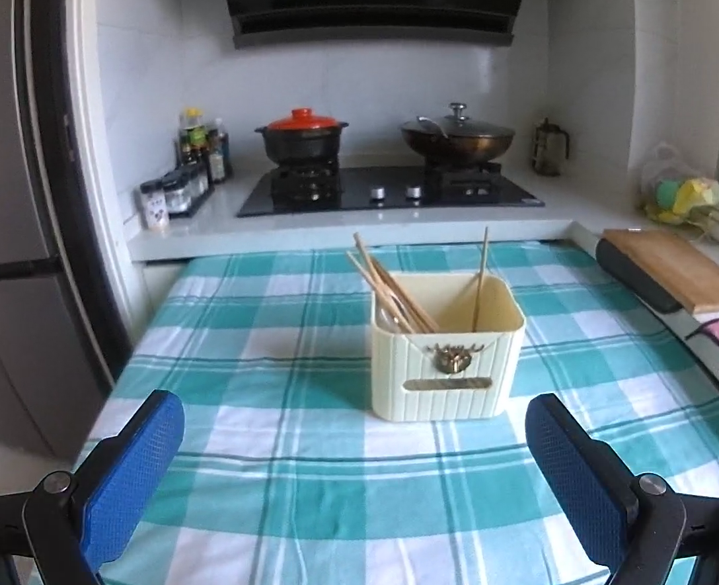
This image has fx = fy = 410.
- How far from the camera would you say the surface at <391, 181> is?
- About 1.123 m.
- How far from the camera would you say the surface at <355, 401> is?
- About 0.484 m.
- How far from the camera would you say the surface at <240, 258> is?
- About 0.834 m.
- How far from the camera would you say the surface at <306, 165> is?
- About 1.029 m.
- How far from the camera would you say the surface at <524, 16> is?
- About 1.097 m.
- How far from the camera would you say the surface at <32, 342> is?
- About 0.861 m.
